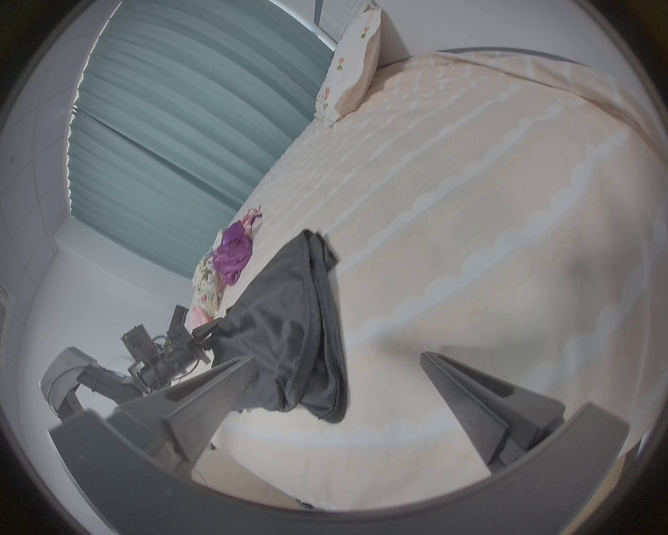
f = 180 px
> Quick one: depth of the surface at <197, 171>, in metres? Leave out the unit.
1.290
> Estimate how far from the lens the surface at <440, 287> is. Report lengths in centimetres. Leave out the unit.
11.3
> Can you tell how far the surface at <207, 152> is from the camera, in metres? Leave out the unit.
1.184
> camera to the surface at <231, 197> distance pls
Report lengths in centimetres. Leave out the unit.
156.3
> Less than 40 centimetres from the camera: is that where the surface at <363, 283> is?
Yes
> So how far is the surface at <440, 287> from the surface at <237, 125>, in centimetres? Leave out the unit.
171.7
